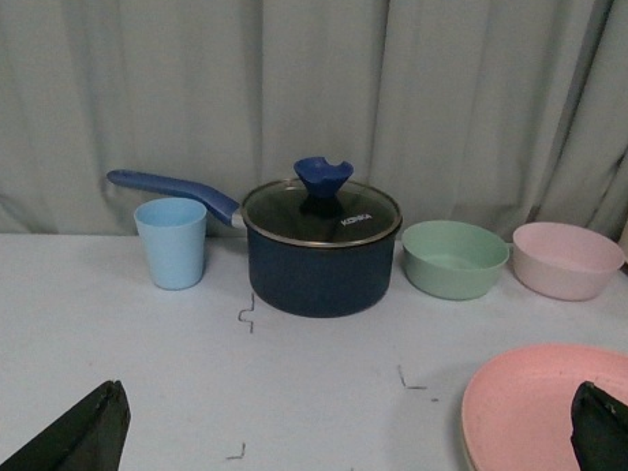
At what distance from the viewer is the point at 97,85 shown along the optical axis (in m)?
0.590

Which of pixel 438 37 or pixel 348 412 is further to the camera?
pixel 438 37

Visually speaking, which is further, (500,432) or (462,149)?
(462,149)

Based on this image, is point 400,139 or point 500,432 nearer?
point 500,432

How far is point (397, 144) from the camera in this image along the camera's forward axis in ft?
2.064

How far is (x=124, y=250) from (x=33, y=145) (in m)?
0.161

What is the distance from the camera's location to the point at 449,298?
61.2 centimetres

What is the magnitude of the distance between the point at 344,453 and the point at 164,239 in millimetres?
285

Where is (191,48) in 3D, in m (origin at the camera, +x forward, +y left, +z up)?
(0.568, 0.126, 0.192)

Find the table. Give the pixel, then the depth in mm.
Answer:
[59,332], 524 mm

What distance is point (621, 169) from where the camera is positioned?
664 millimetres

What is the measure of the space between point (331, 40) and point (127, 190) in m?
0.297

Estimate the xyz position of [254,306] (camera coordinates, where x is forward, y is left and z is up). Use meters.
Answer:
(0.581, 0.064, -0.076)

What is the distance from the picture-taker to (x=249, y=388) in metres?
0.465

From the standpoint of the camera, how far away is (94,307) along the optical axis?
1.841 ft

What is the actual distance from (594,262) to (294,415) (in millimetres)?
430

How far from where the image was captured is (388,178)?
2.134ft

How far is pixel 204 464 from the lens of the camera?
0.388 meters
